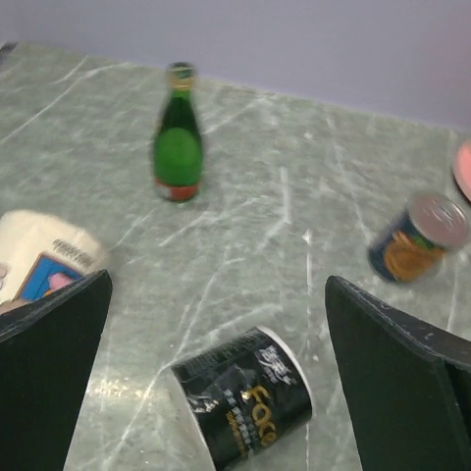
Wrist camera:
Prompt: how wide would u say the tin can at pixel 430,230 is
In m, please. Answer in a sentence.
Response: The tin can at pixel 430,230 has a width of 0.071 meters.

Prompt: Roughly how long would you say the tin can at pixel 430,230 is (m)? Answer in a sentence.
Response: Based on the photo, the length of the tin can at pixel 430,230 is estimated at 0.124 meters.

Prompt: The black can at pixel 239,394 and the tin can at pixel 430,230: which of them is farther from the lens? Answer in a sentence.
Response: Given the black can at pixel 239,394 and the tin can at pixel 430,230, the farther one from the lens is the tin can.

